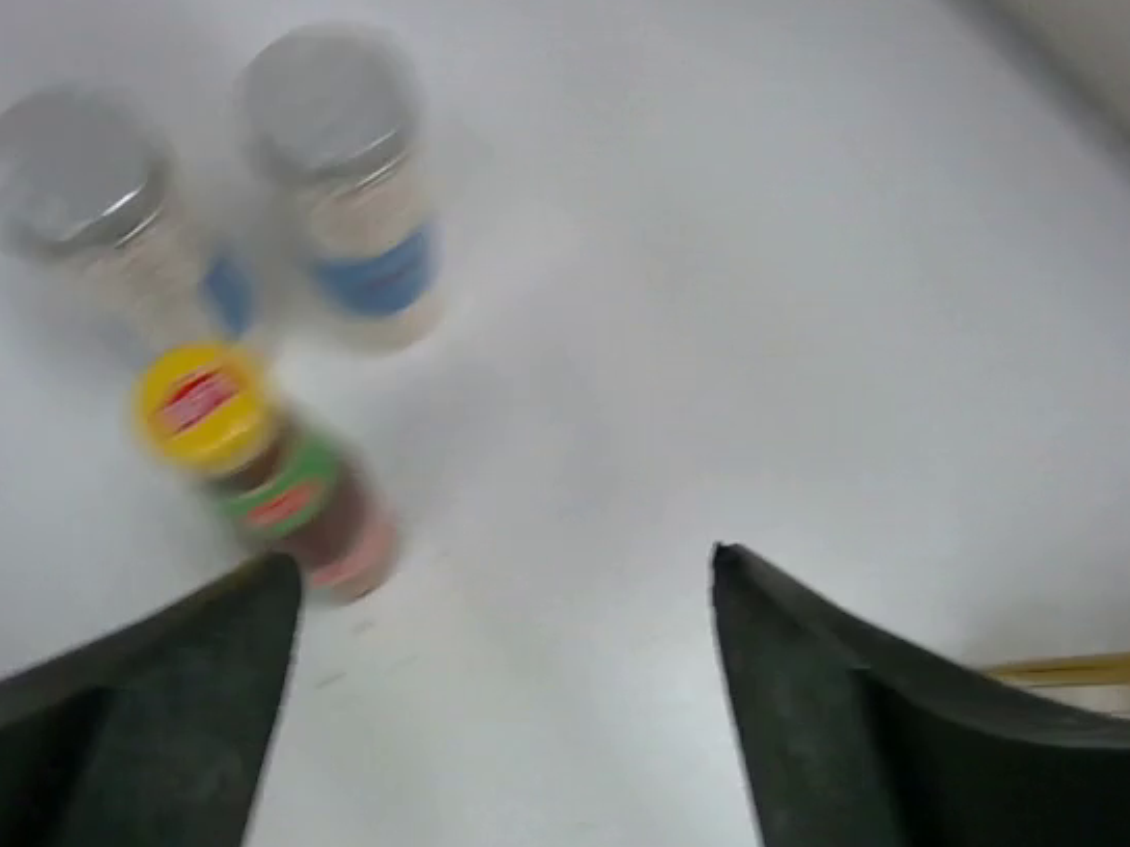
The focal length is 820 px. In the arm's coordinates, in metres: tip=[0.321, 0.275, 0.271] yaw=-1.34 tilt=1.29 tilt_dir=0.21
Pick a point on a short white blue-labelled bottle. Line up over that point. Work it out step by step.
Short white blue-labelled bottle: at (329, 92)
Where the gripper would land: (491, 717)
Error right in the picture ~ -0.061 m
Error up in the picture ~ 0.196 m
Picture right, in the arm's axes = (cos(yaw), sin(yaw)) = (cos(-1.34), sin(-1.34)) = (0.229, -0.973)
Picture up, in the arm's axes = (-sin(yaw), cos(yaw)) = (0.973, 0.229)
Move = error right * picture right + error up * picture up = -0.061 * (0.229, -0.973) + 0.196 * (0.973, 0.229) = (0.177, 0.104) m
New position = tip + move = (0.321, 0.275) + (0.177, 0.104) = (0.498, 0.379) m
Distance to move = sqrt(0.177**2 + 0.104**2) = 0.205 m
Lined up already (within 0.02 m)? 0.205 >= 0.02, so no
